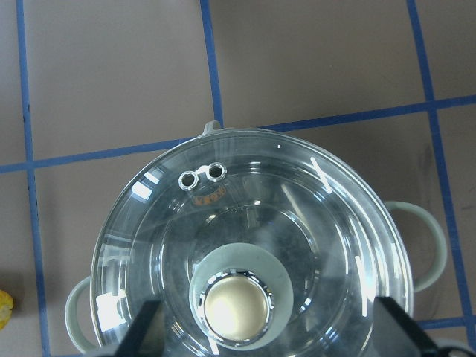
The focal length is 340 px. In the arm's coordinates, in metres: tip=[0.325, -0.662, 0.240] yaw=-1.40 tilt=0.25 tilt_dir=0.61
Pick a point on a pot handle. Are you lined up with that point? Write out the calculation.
Pot handle: pixel (430, 277)
Where the gripper would land: (268, 287)
Offset right in the image ≈ 0.120 m
Offset up in the image ≈ -0.004 m
Image right, in the arm's axes = (cos(yaw), sin(yaw)) = (cos(-1.40), sin(-1.40)) = (0.170, -0.985)
Image up, in the arm's axes = (-sin(yaw), cos(yaw)) = (0.985, 0.170)
Move = offset right × image right + offset up × image up = 0.120 × (0.170, -0.985) + (-0.004) × (0.985, 0.170) = (0.016, -0.119) m
Target = tip + move = (0.325, -0.662) + (0.016, -0.119) = (0.341, -0.781) m
Length of the move = √(0.016² + (-0.119)²) = 0.120 m
Lined up (within 0.02 m)? 0.120 ≥ 0.02, so no
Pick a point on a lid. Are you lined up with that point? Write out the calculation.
Lid: pixel (247, 248)
Where the gripper would land: (268, 287)
Offset right in the image ≈ -0.015 m
Offset up in the image ≈ 0.022 m
Image right, in the arm's axes = (cos(yaw), sin(yaw)) = (cos(-1.40), sin(-1.40)) = (0.170, -0.985)
Image up, in the arm's axes = (-sin(yaw), cos(yaw)) = (0.985, 0.170)
Move = offset right × image right + offset up × image up = -0.015 × (0.170, -0.985) + 0.022 × (0.985, 0.170) = (0.019, 0.019) m
Target = tip + move = (0.325, -0.662) + (0.019, 0.019) = (0.344, -0.643) m
Length of the move = √(0.019² + 0.019²) = 0.027 m
Lined up (within 0.02 m)? 0.027 ≥ 0.02, so no
